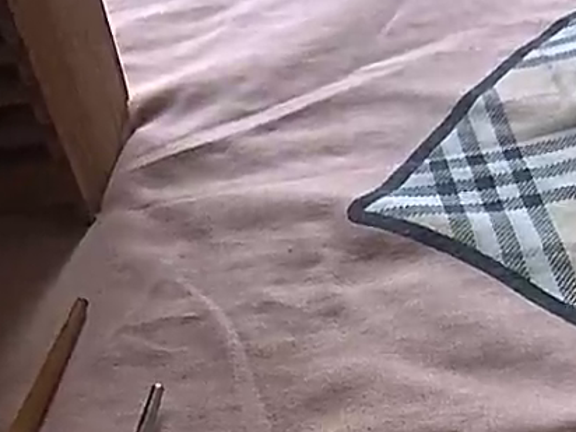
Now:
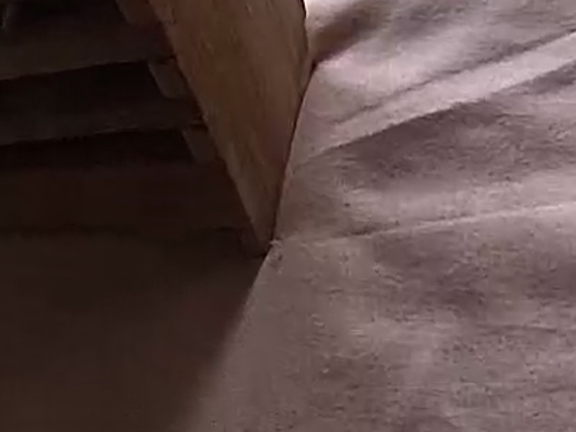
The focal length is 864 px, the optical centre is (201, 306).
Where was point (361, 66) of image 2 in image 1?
[158, 128]
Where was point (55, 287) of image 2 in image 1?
out of view
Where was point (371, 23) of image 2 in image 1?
[167, 104]
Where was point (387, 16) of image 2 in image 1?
[177, 99]
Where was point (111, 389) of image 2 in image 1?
[2, 286]
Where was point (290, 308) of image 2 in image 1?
[102, 243]
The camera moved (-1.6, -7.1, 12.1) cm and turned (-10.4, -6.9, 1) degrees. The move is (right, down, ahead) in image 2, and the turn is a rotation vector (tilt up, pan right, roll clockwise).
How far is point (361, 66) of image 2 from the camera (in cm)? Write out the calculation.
In image 1: (158, 128)
Lens distortion: too large to triangulate
Estimated depth ≈ 18.2 cm
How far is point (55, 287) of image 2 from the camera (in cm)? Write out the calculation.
In image 1: out of view, so can't triangulate
Estimated depth ≈ 17.7 cm
